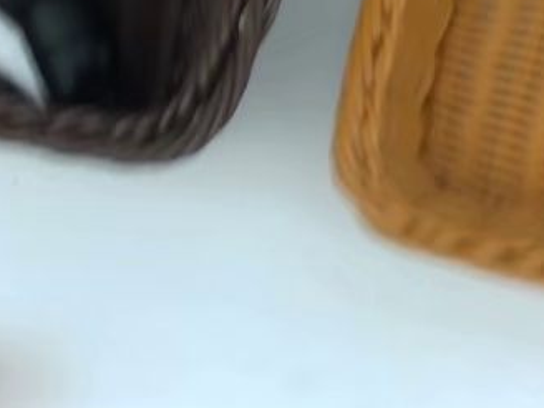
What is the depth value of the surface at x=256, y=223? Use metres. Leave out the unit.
0.393
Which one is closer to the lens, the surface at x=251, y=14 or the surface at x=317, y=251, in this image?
surface at x=251, y=14
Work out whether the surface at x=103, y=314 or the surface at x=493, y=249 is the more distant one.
surface at x=103, y=314
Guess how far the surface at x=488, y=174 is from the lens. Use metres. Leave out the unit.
0.382
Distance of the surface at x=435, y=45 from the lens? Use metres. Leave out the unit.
0.380
